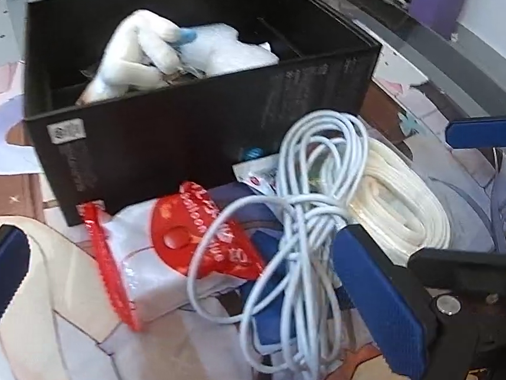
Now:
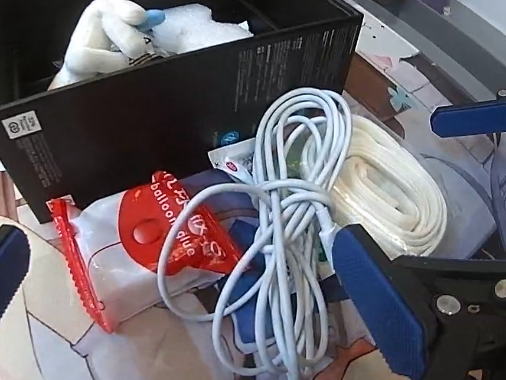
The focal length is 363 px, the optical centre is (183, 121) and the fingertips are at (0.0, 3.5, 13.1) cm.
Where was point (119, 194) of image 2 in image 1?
[150, 202]
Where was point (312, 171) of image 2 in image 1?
[332, 188]
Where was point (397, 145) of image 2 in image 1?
[406, 167]
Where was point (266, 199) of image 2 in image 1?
[291, 211]
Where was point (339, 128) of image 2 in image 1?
[356, 149]
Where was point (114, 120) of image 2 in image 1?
[153, 131]
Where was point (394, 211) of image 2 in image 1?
[403, 227]
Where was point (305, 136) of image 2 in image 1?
[324, 155]
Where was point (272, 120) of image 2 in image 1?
[295, 139]
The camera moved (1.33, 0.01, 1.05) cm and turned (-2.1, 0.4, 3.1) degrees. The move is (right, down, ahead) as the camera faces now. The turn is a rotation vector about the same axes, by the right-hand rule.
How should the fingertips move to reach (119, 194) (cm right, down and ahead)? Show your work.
Same point in image 1: (150, 202)
Lens distortion: small
Corrected for the turn = (150, 202) rotated by (2.1, -0.4, -3.1) degrees = (152, 190)
Disparity in x = 152 - 119 = 33 px
Pixels from centre = 152 - 183 = -31 px
Depth = (focal length * move right - pixels from centre * move ahead) / disparity = (363 * 1.33 - (-31) * 1.05) / 33 = (482.79 - (-32.55)) / 33 = 515.34 / 33 = 15.6 cm
Right of the camera = (x - centre x) * depth / focal length = (119 - 183) * 15.6 / 363 = -2.8 cm
Down from the camera = (y - centre y) * depth / focal length = (194 - 121) * 15.6 / 363 = 3.1 cm
From the fingertips = (right, down, depth) - fingertips = (-2.8, 3.1, 15.6) - (0.0, 3.5, 13.1) = (-2.8, -0.4, 2.5) cm
Would the fingertips close on that exact spot? no
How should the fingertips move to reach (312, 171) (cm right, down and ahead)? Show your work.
Same point in image 1: (332, 188)
Lens distortion: too large to triangulate
Depth ~ 13.0 cm
Right of the camera ~ 4.9 cm
Down from the camera ~ 1.9 cm
From the fingertips = (right, down, depth) - fingertips = (4.9, 1.9, 13.0) - (0.0, 3.5, 13.1) = (4.9, -1.6, -0.1) cm
Would the fingertips close on that exact spot? maybe
